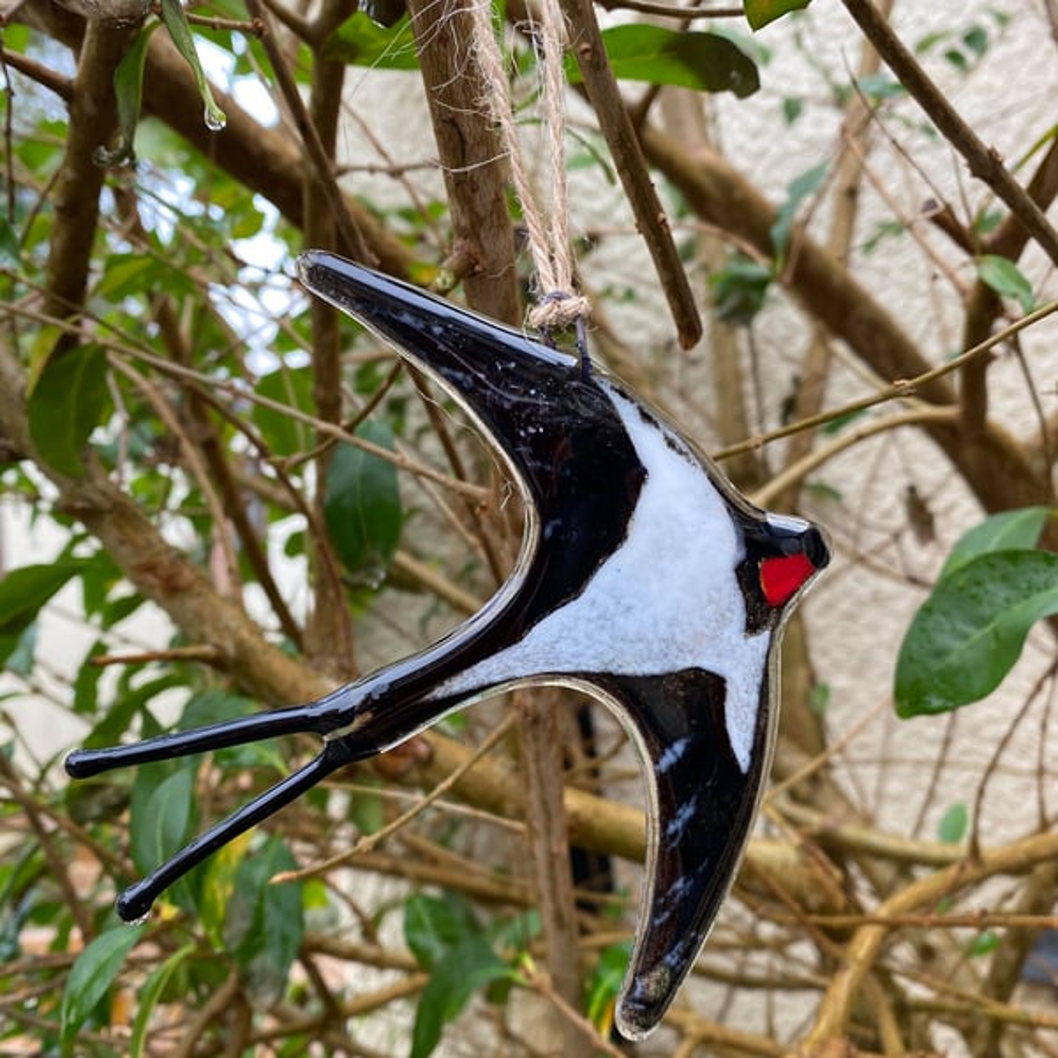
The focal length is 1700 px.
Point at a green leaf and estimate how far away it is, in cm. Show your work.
Pixel: (676, 60)
Endpoints: (568, 57), (755, 71)
Size in the image = √((755 − 568)² + (71 − 57)²) = 188 px
Physical size ≈ 4.0 cm
Distance from the camera = focal length × physical size ÷ size in the image = 1700 × 4.0 ÷ 188 = 36.2 cm
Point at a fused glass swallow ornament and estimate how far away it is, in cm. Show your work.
Pixel: (570, 618)
Endpoints: (406, 284), (692, 961)
Size in the image = √((692 − 406)² + (961 − 284)²) = 735 px
Physical size ≈ 12.1 cm
Distance from the camera = focal length × physical size ÷ size in the image = 1700 × 12.1 ÷ 735 = 28.0 cm
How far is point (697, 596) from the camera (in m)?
0.28
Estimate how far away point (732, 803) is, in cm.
28.5
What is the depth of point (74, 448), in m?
0.41
